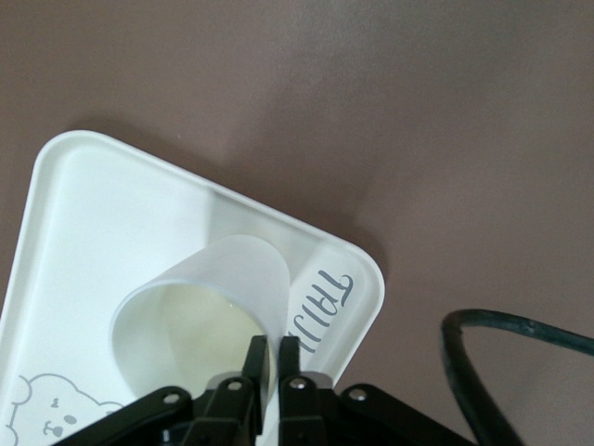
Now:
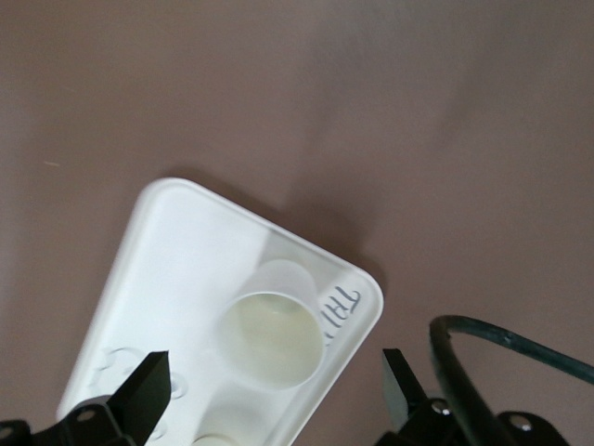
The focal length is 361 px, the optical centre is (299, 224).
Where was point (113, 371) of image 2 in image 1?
[35, 402]
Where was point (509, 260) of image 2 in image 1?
[553, 220]
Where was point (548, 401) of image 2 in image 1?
out of view
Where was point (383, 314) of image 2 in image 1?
[385, 304]
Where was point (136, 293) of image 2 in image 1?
[51, 296]
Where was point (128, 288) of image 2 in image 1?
[39, 290]
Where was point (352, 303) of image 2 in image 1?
[342, 292]
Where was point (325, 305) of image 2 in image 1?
[306, 297]
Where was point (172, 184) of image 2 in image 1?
[78, 138]
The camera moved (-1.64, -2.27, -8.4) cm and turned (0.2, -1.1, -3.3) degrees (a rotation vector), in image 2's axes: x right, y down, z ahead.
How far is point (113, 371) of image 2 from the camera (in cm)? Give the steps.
In image 1: (35, 402)
Lens distortion: small
With the camera's turn undone = (35, 402) rotated by (-0.2, 1.1, 3.3) degrees = (35, 386)
Disparity in x = 35 - 113 = -78 px
Pixels from centre = 35 - 299 = -264 px
Depth = (focal length * move right - pixels from centre * move ahead) / disparity = (361 * (-1.64) - (-264) * (-8.4)) / (-78) = (-592.04 - 2217.6) / (-78) = -2809.64 / (-78) = 36.0 cm
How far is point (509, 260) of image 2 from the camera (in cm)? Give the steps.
In image 1: (553, 220)
Lens distortion: small
With the camera's turn undone = (553, 220) rotated by (-0.2, 1.1, 3.3) degrees = (563, 236)
Disparity in x = 563 - 509 = 54 px
Pixels from centre = 563 - 299 = 264 px
Depth = (focal length * move right - pixels from centre * move ahead) / disparity = (361 * (-1.64) - 264 * (-8.4)) / 54 = (-592.04 - (-2217.6)) / 54 = 1625.56 / 54 = 30.1 cm
